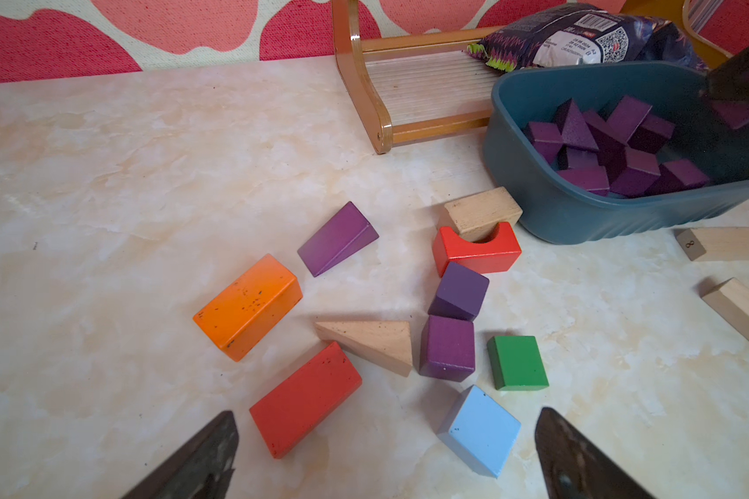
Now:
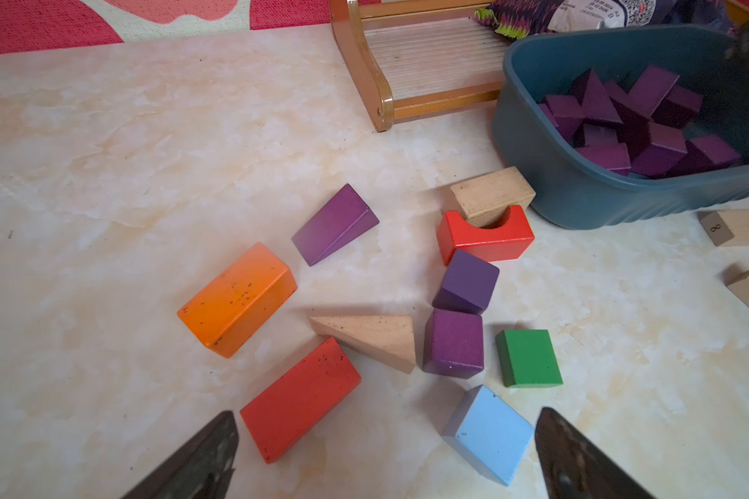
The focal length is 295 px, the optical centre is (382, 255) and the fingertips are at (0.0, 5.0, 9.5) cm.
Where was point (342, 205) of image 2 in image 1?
[345, 221]
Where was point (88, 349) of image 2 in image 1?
[106, 352]
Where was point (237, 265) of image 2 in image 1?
[249, 274]
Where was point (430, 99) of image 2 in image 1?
[426, 125]
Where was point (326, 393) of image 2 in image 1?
[329, 393]
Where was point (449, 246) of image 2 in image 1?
[443, 259]
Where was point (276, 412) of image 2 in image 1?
[283, 411]
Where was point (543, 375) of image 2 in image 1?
[530, 378]
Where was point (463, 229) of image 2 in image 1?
[456, 243]
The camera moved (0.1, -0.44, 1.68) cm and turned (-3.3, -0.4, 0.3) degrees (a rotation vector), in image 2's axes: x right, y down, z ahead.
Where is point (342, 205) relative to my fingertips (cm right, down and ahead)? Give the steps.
Match in image 1: (345, 221)
Lens distortion: small
Without the rotation = (345, 221) rotated by (3.3, 0.4, -0.3) degrees = (347, 204)
Shift in x = 347 - 342 = 5 px, too small to triangulate
Depth ≈ 21.7 cm
Right of the camera ≈ -2.9 cm
Down from the camera ≈ -3.4 cm
Offset = (right, down, depth) - fingertips = (-2.9, -3.4, 21.7) - (0.0, 5.0, 9.5) = (-2.9, -8.4, 12.2) cm
Would closing now pinch that exact spot? no
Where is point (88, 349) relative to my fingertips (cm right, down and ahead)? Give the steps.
Match in image 1: (106, 352)
Lens distortion: small
Without the rotation = (106, 352) rotated by (3.3, 0.4, -0.3) degrees = (115, 334)
Shift in x = 115 - 88 = 27 px
Pixels from centre = 115 - 382 = -267 px
Depth = (focal length · move right - pixels from centre · move ahead) / shift = (295 · 0.1 - (-267) · 1.68) / 27 = (29.5 - (-448.56)) / 27 = 478.06 / 27 = 17.7 cm
Right of the camera ≈ -17.7 cm
Down from the camera ≈ 5.3 cm
Offset = (right, down, depth) - fingertips = (-17.7, 5.3, 17.7) - (0.0, 5.0, 9.5) = (-17.7, 0.3, 8.2) cm
Would closing now pinch that exact spot? no
